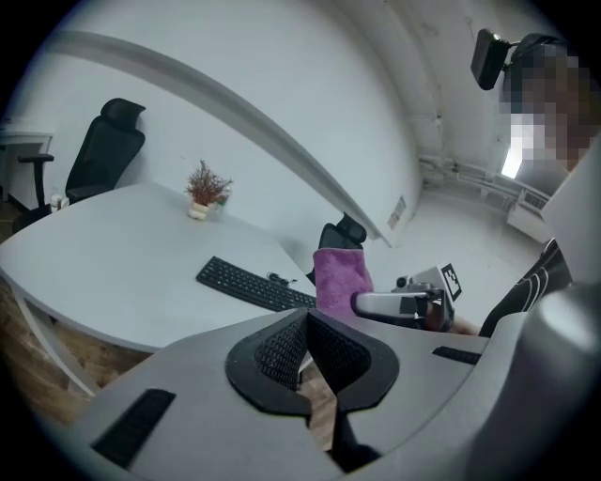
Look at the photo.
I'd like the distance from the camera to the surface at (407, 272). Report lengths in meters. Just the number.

2.248

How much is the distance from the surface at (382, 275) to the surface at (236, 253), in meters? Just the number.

2.780

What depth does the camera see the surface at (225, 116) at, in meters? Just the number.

0.721

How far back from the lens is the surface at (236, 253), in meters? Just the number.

0.557

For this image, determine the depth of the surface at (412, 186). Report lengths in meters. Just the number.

2.141

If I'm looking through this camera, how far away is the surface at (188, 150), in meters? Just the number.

0.690

